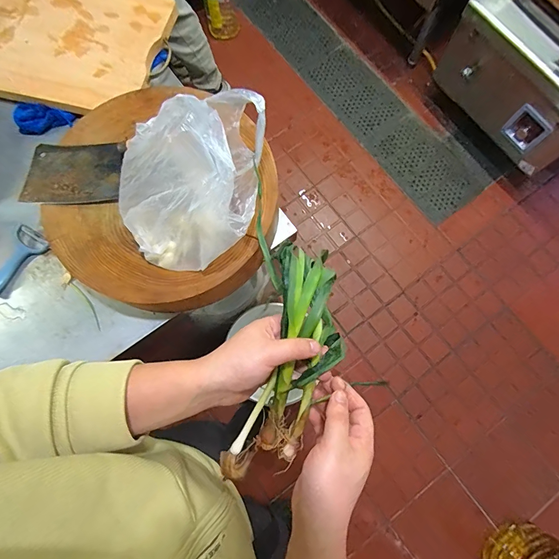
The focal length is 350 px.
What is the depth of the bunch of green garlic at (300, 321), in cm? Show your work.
Endpoints: (286, 243), (240, 479)
Actual size ≈ 28.1 cm
Apparent size = √((286 − 240)² + (479 − 243)²) = 240 px
Distance from the camera = focal length × actual size / apparent size = 350 × 28.1 / 240 = 41.0 cm
